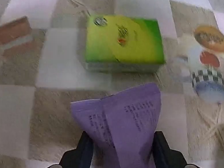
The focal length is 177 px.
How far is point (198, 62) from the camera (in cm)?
17.0
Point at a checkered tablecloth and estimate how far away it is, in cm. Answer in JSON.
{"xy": [7, 112], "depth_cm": 13.0}
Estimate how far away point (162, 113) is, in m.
0.148
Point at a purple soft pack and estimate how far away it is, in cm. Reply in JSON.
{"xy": [122, 141], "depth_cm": 10.4}
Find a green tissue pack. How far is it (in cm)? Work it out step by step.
Pixel: (125, 45)
Opposite edges: (86, 42), (162, 44)
Span in the image = sqrt((162 - 86)^2 + (44 - 42)^2) = 76 px
Actual span: about 6.3 cm
Depth = focal length * actual span / span in the image = 177 * 6.3 / 76 = 14.7 cm
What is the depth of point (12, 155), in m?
0.119
